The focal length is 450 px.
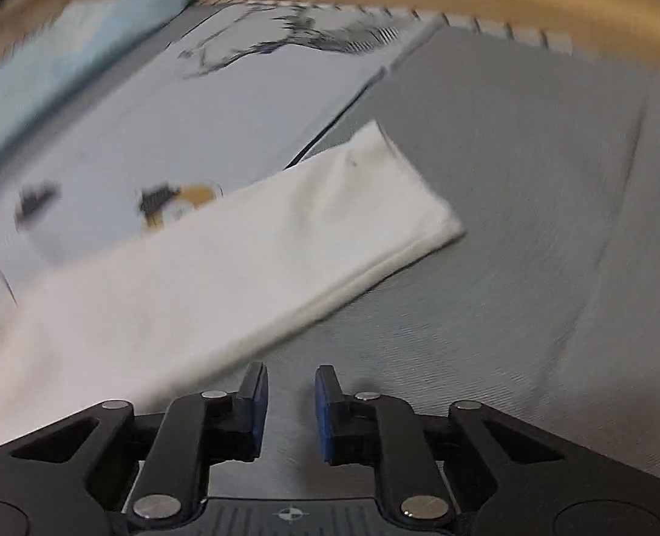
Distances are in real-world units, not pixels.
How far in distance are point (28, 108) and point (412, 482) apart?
621mm

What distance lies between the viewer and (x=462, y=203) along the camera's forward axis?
0.747 ft

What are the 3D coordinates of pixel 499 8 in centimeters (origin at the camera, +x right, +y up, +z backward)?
(15.3, 22.6, -33.3)

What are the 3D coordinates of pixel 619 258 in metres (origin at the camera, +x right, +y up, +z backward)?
(0.138, 0.005, -0.185)

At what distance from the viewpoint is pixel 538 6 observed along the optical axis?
0.31 meters

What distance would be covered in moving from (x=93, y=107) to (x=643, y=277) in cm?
51.4

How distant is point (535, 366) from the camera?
0.17 metres

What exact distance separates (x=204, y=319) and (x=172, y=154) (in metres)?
0.16

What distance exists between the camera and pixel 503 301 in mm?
188

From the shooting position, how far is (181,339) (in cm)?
21.3

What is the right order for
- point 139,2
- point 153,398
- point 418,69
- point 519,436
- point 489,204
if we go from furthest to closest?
point 139,2 → point 418,69 → point 489,204 → point 153,398 → point 519,436

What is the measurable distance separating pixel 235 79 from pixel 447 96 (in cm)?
19.1

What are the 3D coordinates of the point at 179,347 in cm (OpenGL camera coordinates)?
(-7.3, -3.9, -21.0)

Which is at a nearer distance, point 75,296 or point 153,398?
point 153,398

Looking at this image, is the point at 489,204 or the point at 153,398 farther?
the point at 489,204

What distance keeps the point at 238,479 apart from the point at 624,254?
200 millimetres

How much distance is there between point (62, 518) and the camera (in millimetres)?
47

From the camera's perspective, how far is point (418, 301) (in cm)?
19.9

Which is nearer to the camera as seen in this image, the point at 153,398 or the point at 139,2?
the point at 153,398

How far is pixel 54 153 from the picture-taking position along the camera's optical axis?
39.0 centimetres

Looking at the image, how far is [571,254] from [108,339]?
0.24 metres

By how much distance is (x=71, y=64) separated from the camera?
20.41 inches

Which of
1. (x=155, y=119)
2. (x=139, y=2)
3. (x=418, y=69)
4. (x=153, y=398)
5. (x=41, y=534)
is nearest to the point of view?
(x=41, y=534)
